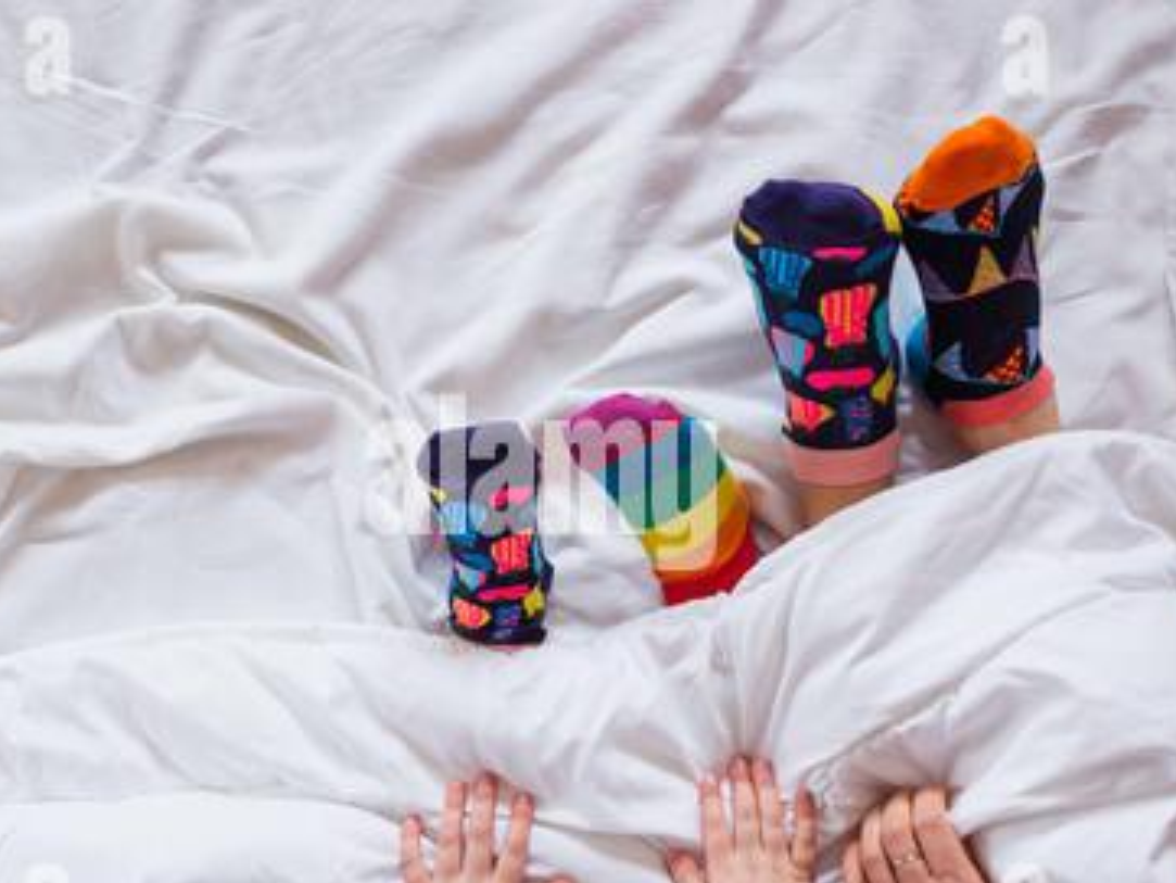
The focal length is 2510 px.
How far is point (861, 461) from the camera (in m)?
1.427
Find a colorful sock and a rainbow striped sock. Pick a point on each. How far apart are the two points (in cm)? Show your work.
Colorful sock: pixel (829, 324), depth ≈ 139.1 cm
Rainbow striped sock: pixel (669, 493), depth ≈ 143.0 cm
Offset in the image plane ≈ 12.7 cm
Depth offset = 143.0 − 139.1 = 3.9 cm
Distance = √(offset in the image plane² + depth offset²) = √(12.7² + 3.9²) = 13.3 cm
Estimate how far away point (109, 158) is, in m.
1.507
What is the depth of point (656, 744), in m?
1.400
